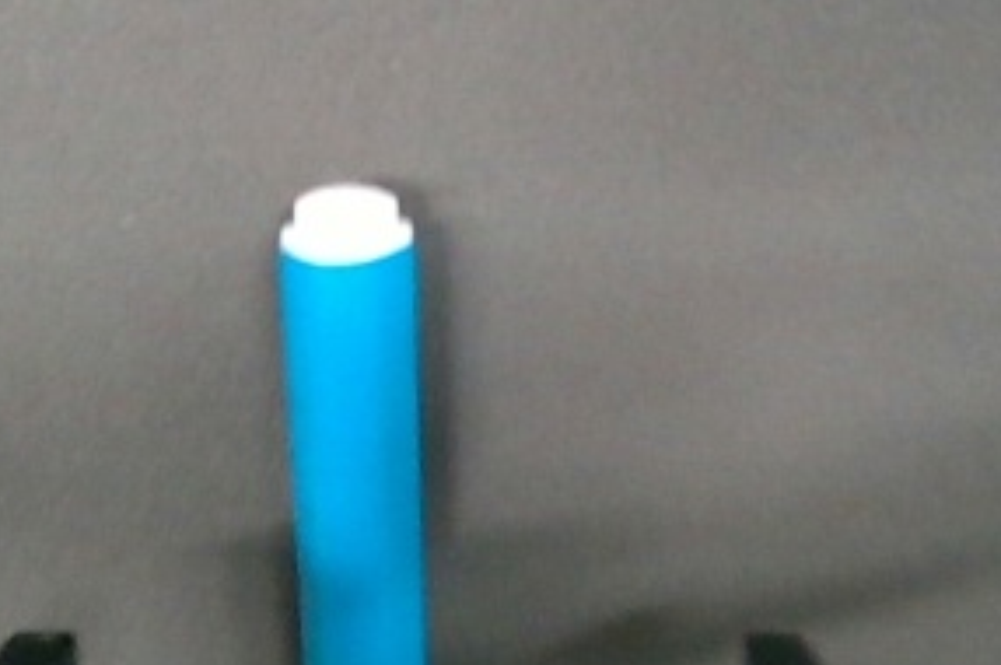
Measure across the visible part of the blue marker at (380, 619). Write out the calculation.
Actual size ≈ 1.5 cm
Edges: (297, 621), (427, 618)
Size in pixels = √((427 − 297)² + (621 − 618)²) = 130 px
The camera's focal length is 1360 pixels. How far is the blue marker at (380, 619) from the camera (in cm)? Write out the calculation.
Depth = focal length × actual size ÷ size in pixels = 1360 × 1.5 ÷ 130 = 15.7 cm
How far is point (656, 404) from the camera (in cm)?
16.2
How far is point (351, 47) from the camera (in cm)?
15.3
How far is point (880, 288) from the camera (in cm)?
15.8
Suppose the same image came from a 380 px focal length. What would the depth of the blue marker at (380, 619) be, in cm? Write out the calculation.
Depth = focal length × actual size ÷ size in pixels = 380 × 1.5 ÷ 130 = 4.4 cm
